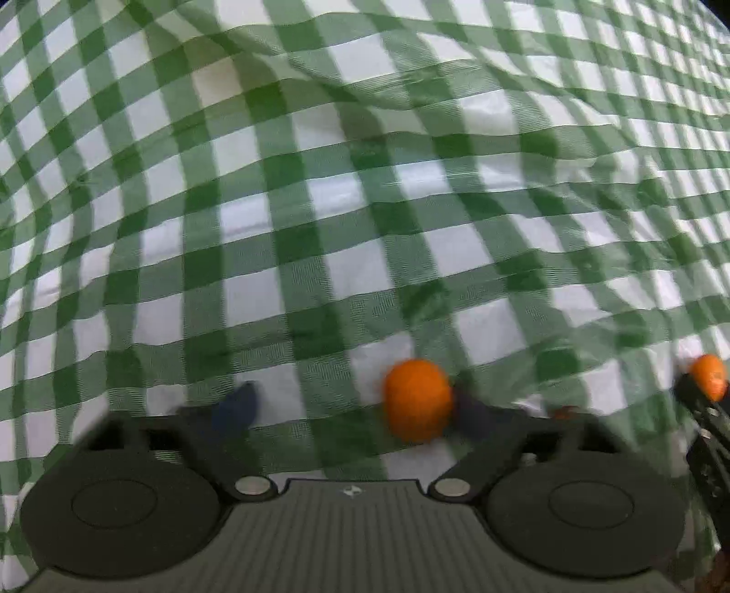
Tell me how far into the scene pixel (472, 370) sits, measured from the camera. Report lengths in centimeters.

16.1 centimeters, roughly.

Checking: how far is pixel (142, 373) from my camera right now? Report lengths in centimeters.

16.2 centimeters or so.

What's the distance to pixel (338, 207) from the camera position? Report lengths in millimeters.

207 millimeters or so.

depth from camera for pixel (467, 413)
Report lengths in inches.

Around 4.6 inches.

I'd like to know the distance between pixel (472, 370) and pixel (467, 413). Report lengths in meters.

The distance is about 0.048 meters.

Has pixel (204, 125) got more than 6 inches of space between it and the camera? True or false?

true

